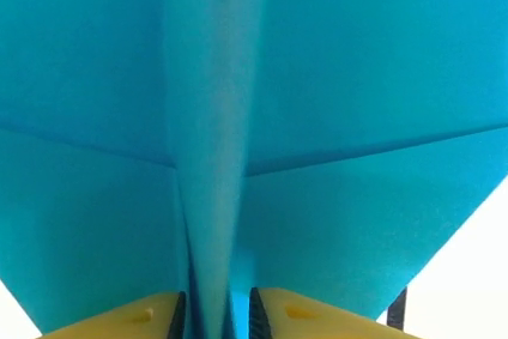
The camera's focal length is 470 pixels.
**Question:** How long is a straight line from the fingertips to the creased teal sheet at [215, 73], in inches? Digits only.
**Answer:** 1.8

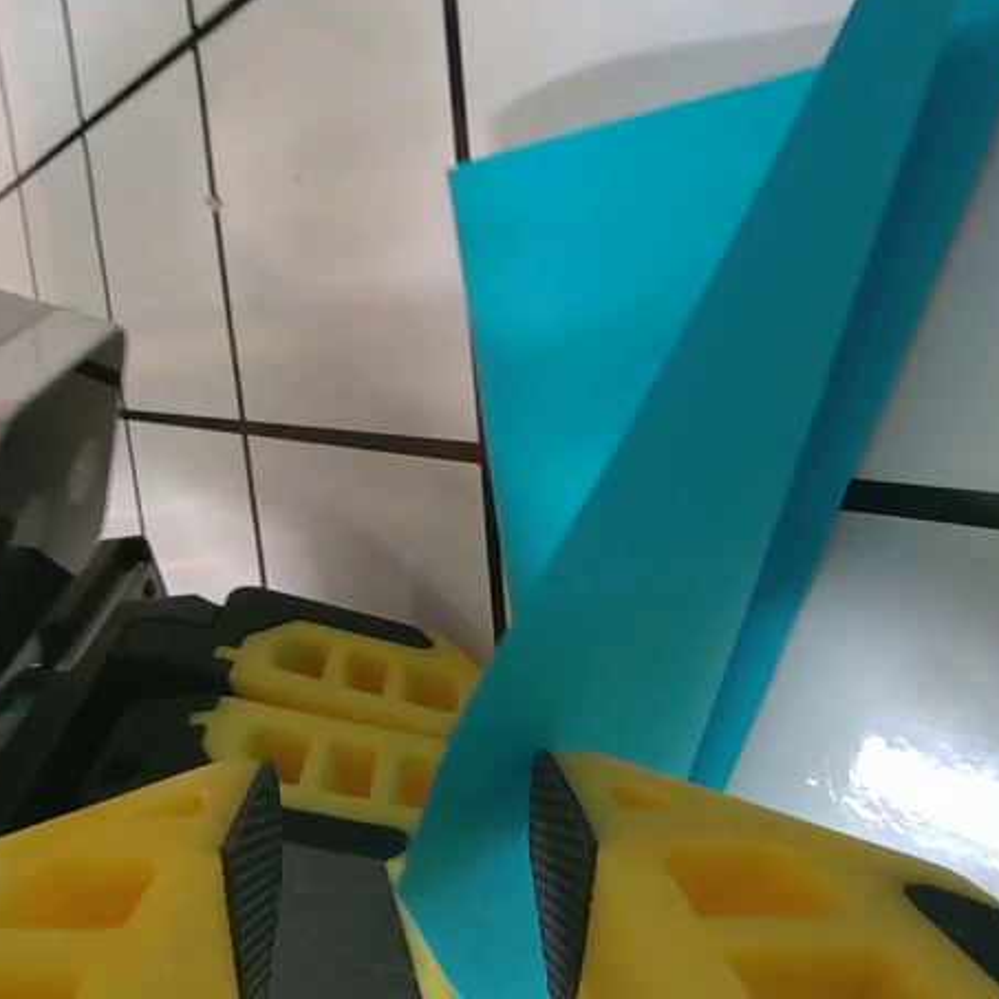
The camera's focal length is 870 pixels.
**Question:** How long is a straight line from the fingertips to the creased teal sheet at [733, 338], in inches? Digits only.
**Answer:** 2.3

